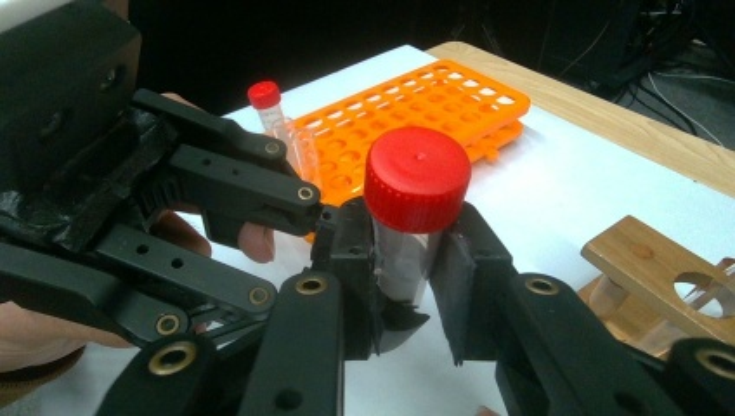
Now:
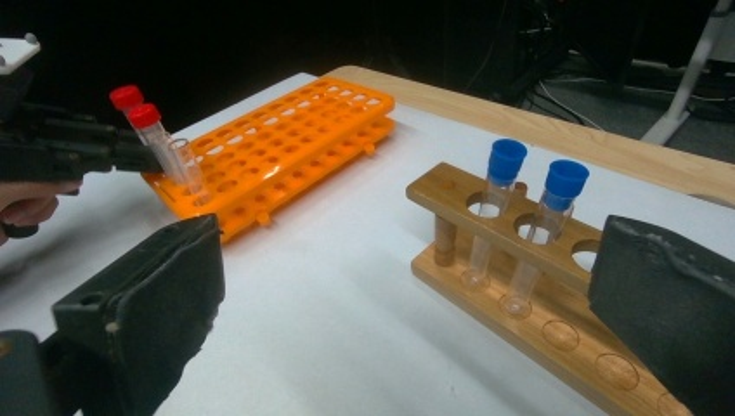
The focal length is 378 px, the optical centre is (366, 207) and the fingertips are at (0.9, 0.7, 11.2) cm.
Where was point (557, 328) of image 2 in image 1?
out of view
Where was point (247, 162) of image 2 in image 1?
[361, 155]
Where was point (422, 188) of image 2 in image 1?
[606, 249]
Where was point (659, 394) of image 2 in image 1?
out of view
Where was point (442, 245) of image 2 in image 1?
[603, 308]
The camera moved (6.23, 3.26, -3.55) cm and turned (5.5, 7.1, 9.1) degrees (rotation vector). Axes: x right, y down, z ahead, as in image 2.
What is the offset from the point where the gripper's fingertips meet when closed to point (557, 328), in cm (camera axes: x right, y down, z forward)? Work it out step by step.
Match in image 1: out of view, so can't triangulate
Estimated depth ≈ 22.2 cm
Right of the camera = (x - centre x) · depth / focal length = (557 - 366) · 22.2 / 378 = 11.2 cm
Down from the camera = (y - centre y) · depth / focal length = (328 - 207) · 22.2 / 378 = 7.1 cm
From the fingertips = (right, down, depth) - fingertips = (11.2, 7.1, 22.2) - (0.9, 0.7, 11.2) = (10.3, 6.4, 11.0) cm
Between the fingers? no
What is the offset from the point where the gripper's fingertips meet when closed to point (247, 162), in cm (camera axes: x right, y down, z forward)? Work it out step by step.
Match in image 1: (361, 155)
Lens distortion: small
With the camera's turn undone = (361, 155) rotated by (-5.5, -7.1, -9.1) degrees = (309, 196)
Parallax in x = 309 - 247 = 62 px
Pixels from centre = 309 - 366 = -57 px
Depth = (focal length · move right - pixels from centre · move ahead) / parallax = (378 · 6.23 - (-57) · (-3.55)) / 62 = (2354.94 - 202.35) / 62 = 2152.59 / 62 = 34.7 cm
Right of the camera = (x - centre x) · depth / focal length = (247 - 366) · 34.7 / 378 = -10.9 cm
Down from the camera = (y - centre y) · depth / focal length = (162 - 207) · 34.7 / 378 = -4.1 cm
From the fingertips = (right, down, depth) - fingertips = (-10.9, -4.1, 34.7) - (0.9, 0.7, 11.2) = (-11.8, -4.8, 23.5) cm
Between the fingers? no
